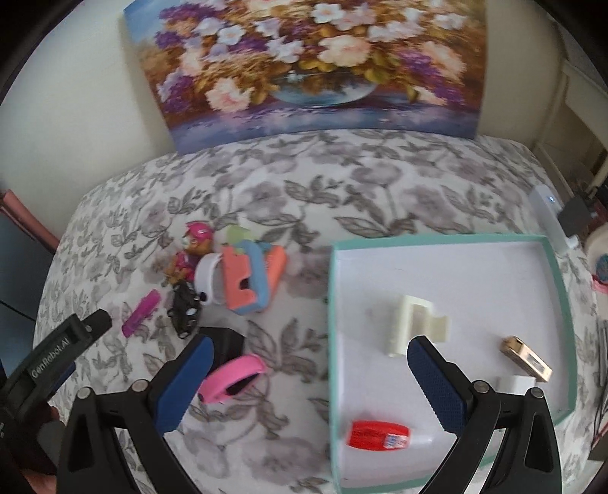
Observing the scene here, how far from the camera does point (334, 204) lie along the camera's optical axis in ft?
0.91

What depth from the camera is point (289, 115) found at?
0.34 metres

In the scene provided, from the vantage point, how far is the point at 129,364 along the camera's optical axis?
0.731ft

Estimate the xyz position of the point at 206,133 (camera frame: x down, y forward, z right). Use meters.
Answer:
(-0.258, 0.365, -0.196)

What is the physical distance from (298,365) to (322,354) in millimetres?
25

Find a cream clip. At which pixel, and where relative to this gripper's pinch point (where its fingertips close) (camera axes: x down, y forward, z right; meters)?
(414, 323), offset (0.010, 0.048, 0.088)

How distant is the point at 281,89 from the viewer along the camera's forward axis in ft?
0.97

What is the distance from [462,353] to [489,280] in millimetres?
89

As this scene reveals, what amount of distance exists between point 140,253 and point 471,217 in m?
0.48

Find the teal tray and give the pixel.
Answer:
(559, 304)

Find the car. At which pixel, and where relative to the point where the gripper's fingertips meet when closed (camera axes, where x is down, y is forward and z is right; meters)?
(186, 314), offset (0.008, 0.068, -0.116)

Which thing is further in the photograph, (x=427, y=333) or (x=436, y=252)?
(x=436, y=252)

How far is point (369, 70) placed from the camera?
25.4cm

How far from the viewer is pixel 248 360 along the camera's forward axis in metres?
0.18

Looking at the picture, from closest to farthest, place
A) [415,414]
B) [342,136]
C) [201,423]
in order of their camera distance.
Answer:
[415,414] → [201,423] → [342,136]

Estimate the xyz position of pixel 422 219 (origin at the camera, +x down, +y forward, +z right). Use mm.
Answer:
(-58, 251, 137)

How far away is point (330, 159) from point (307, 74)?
0.499ft

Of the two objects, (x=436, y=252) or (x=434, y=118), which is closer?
(x=436, y=252)

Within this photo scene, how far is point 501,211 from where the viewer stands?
238mm

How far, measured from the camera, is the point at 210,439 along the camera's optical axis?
0.18 m
